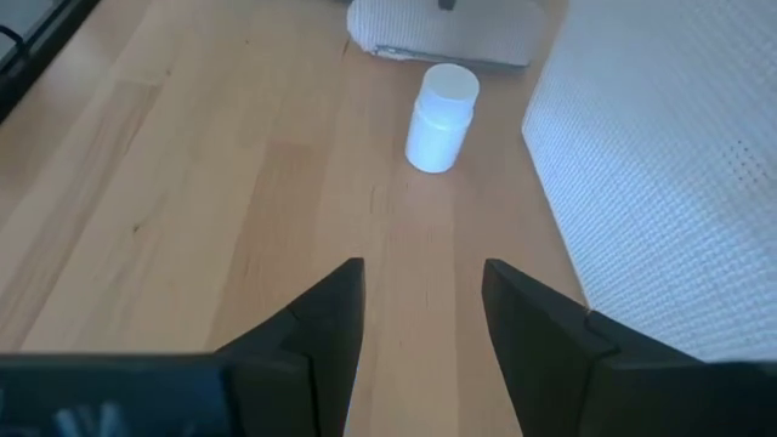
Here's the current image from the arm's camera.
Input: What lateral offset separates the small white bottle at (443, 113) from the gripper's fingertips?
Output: 2.4 cm to the right.
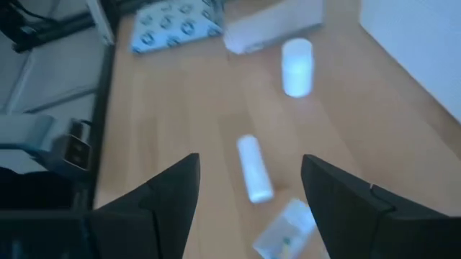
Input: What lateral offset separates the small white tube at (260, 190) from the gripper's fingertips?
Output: 2.1 cm to the right.
